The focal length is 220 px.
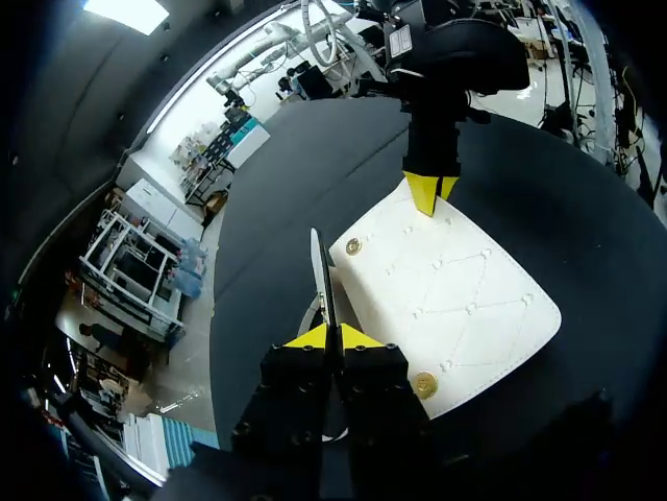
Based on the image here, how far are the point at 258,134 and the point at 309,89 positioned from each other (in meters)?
3.453

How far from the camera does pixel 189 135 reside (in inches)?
160.06

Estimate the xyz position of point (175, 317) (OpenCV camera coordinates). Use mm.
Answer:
(-2381, 1047, 2592)

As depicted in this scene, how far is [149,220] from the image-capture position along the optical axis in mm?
3274

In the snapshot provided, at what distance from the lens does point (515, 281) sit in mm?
108

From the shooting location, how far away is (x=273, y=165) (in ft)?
2.573

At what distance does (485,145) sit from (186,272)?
3483mm

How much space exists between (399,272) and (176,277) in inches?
131.03

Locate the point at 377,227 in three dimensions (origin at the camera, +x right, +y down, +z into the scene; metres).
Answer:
(0.044, -0.021, 0.213)

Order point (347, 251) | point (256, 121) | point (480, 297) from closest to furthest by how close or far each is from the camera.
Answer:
point (480, 297), point (347, 251), point (256, 121)

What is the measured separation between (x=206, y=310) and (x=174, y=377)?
1132 mm

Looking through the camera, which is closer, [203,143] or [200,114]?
[200,114]

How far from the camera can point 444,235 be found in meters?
0.164

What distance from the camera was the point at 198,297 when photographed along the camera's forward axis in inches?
104.39

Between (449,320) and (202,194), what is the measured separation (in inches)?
239.00

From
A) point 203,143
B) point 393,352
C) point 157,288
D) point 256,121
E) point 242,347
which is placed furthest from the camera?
point 203,143

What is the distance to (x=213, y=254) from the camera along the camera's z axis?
3.240 meters

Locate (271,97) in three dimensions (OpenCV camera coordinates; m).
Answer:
(-1.546, -3.772, 4.439)

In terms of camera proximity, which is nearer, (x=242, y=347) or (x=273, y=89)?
(x=242, y=347)

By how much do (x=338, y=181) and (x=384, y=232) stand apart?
9.80 inches

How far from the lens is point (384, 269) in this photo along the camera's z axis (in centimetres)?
18.3

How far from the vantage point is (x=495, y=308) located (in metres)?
0.111

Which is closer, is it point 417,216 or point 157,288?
point 417,216
